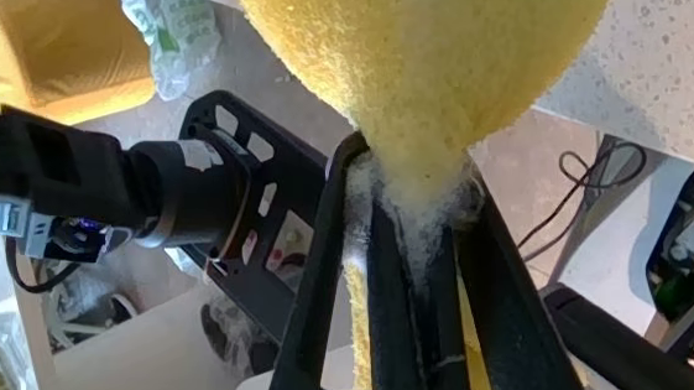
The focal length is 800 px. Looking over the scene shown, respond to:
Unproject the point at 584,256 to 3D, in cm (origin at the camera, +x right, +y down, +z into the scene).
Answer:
(35.8, 9.3, 122.0)

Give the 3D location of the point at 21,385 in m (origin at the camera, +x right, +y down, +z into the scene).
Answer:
(-0.637, 0.372, 1.543)

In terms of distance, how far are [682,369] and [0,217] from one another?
0.483 metres

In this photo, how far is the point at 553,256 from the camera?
4.175 ft

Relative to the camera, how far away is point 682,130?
1.226 feet

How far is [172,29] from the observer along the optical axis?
2152 millimetres

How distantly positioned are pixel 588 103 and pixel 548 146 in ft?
2.824

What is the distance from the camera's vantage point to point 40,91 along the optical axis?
216.5cm

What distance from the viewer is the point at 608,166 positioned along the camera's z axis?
115.4cm

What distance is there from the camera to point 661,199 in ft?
3.597

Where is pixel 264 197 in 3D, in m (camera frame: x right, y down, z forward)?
(-0.069, 0.002, 0.661)

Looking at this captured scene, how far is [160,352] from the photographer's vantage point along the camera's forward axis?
221.0cm

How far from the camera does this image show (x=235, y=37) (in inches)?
83.28

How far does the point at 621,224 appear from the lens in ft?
3.795
